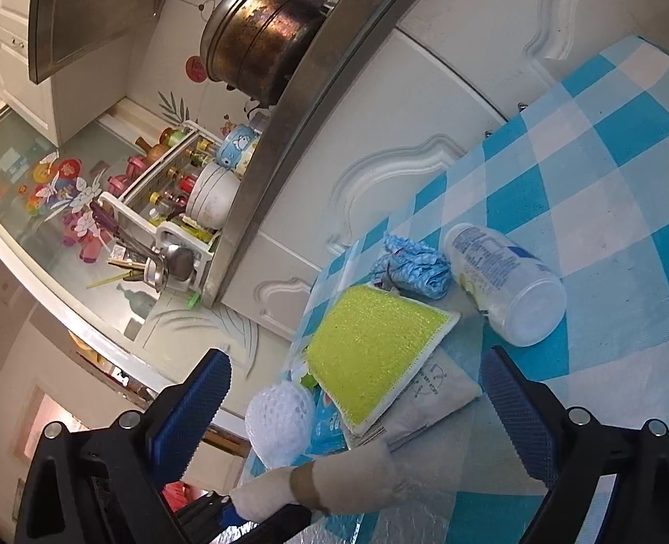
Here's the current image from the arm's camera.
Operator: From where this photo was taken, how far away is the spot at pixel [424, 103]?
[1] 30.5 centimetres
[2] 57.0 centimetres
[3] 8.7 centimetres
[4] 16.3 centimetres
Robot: [1]
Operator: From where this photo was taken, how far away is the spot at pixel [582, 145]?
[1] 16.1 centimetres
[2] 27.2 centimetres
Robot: [1]
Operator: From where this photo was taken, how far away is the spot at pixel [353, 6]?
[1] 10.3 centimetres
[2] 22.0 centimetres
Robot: [2]
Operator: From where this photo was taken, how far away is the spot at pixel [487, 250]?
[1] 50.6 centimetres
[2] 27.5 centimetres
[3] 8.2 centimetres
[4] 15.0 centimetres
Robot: [4]
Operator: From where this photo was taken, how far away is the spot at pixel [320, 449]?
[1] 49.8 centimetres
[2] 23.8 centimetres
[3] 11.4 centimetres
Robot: [2]
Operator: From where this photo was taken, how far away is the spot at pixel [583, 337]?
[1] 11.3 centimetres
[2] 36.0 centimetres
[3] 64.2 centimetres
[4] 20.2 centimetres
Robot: [1]
